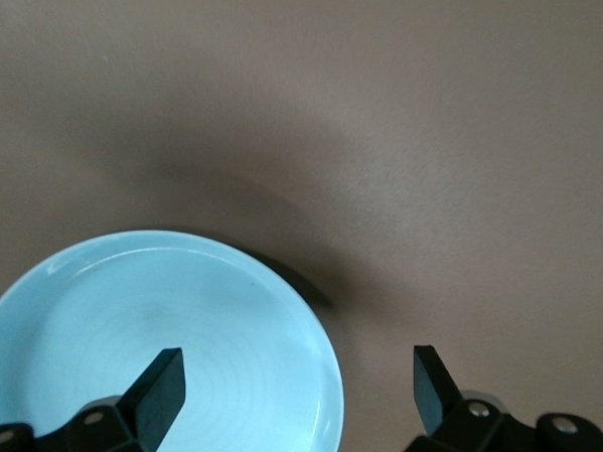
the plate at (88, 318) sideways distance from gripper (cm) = left by 11.2
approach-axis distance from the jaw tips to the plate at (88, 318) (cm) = 3.9
